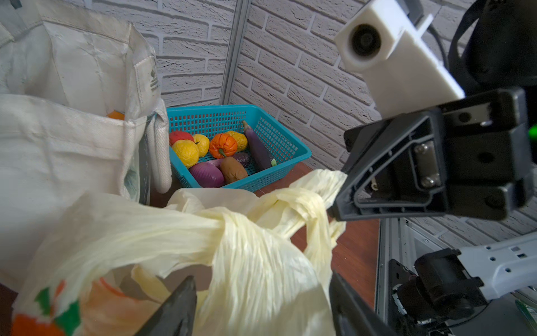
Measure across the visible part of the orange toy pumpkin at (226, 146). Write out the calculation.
Actual size: about 7.4 cm
Endpoints: (209, 146), (237, 146)
Apparent size = 237 - 209 = 28 px
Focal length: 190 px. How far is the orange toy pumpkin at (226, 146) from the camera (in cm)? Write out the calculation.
Distance = focal length * actual size / apparent size = 190 * 7.4 / 28 = 50.2 cm
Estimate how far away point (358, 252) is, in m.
0.471
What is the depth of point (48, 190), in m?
0.166
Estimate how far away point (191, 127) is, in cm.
50.3
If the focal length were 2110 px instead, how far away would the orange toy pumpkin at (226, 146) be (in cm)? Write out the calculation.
Distance = focal length * actual size / apparent size = 2110 * 7.4 / 28 = 557.6 cm
